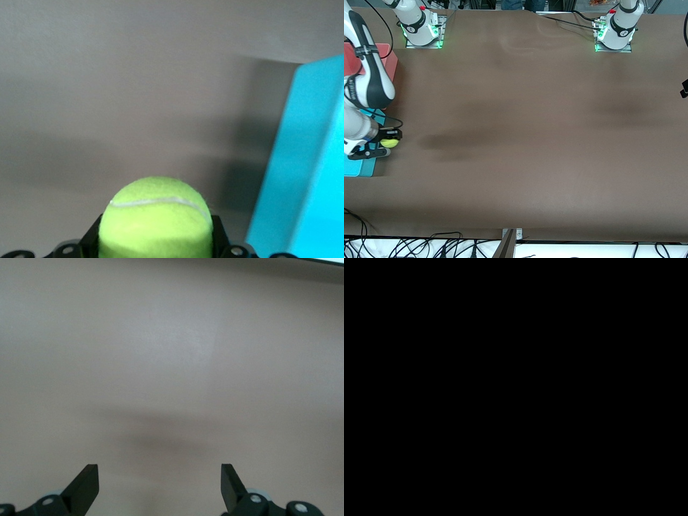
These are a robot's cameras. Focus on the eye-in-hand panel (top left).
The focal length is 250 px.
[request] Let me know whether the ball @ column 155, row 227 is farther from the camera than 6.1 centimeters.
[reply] Yes
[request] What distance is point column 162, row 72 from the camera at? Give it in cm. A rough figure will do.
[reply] 27 centimeters
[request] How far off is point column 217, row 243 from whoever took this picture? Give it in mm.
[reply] 119 millimeters
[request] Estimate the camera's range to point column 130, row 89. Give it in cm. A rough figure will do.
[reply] 28 centimeters
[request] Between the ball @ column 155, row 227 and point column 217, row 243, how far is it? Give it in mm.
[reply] 32 millimeters
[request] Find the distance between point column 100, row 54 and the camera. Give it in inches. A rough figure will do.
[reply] 11 inches
